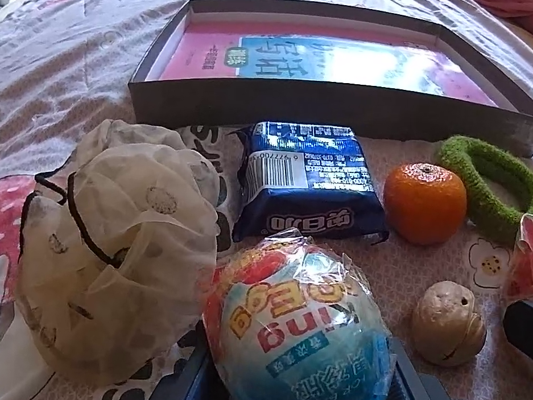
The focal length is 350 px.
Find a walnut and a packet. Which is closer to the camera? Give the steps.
Walnut: pixel (449, 332), depth ≈ 11.7 cm
Packet: pixel (309, 187), depth ≈ 13.8 cm
Comparison: 11.7 < 13.8
Closer to the camera: walnut
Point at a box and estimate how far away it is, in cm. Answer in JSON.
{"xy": [338, 113], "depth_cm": 19.6}
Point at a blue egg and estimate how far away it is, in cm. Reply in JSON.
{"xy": [304, 352], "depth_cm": 8.2}
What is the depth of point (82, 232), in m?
0.091
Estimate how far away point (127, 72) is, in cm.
23.3
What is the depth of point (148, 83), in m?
0.164
